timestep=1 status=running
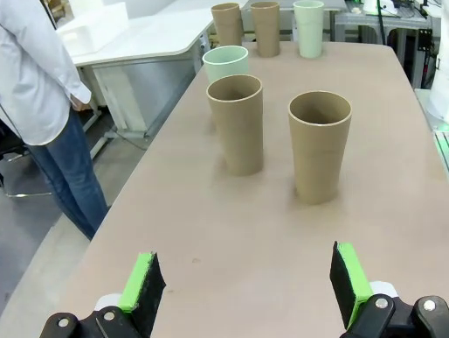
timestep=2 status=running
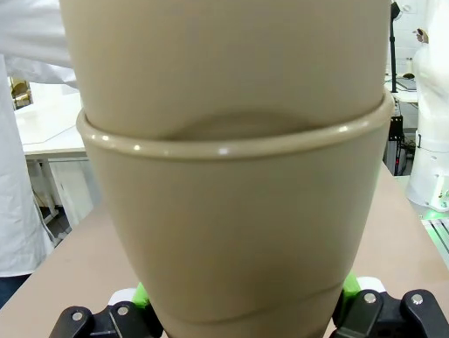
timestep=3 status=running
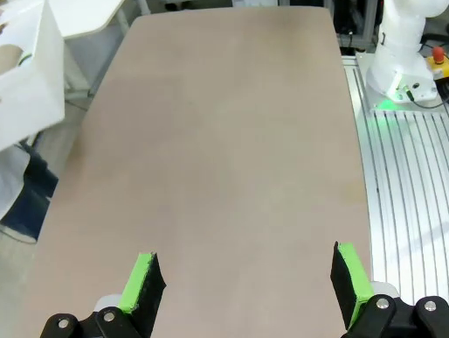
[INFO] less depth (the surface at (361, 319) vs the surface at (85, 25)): The surface at (361, 319)
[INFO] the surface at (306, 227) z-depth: 496 millimetres
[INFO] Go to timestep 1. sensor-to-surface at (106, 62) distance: 1271 millimetres
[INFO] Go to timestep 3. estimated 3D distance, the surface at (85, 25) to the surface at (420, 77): 1106 millimetres
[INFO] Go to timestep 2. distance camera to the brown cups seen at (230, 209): 62 millimetres
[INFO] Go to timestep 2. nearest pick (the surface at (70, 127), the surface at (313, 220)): The surface at (313, 220)
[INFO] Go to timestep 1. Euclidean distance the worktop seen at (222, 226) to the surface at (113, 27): 1321 millimetres
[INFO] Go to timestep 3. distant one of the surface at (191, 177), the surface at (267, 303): The surface at (191, 177)
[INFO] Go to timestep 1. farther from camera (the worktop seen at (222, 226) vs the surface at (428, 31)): The surface at (428, 31)
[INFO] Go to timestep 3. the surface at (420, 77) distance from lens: 722 millimetres
